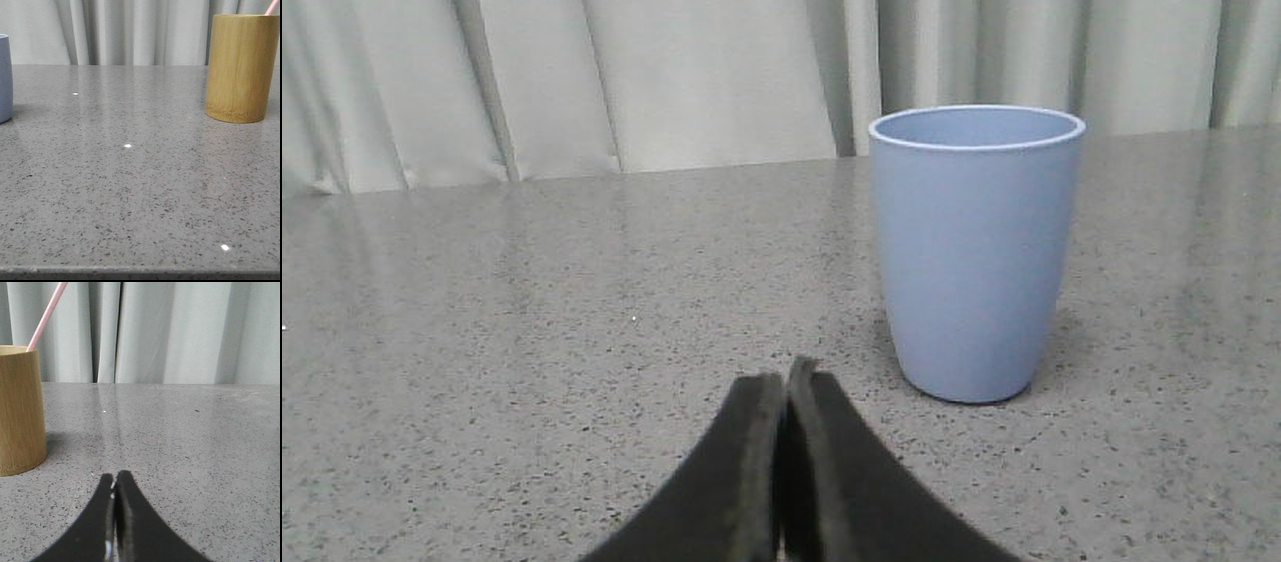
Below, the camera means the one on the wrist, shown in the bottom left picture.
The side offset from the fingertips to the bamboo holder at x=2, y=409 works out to 11.4 centimetres left.
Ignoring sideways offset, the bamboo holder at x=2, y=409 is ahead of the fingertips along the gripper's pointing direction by 16.7 centimetres.
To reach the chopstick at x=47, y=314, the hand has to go left.
